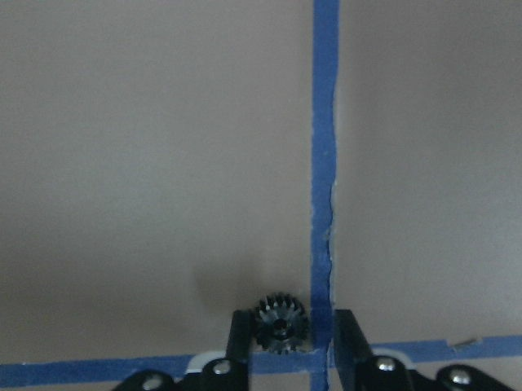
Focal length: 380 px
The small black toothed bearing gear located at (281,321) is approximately 2.1 cm in width.
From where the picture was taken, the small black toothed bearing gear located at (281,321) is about 14.7 cm away.
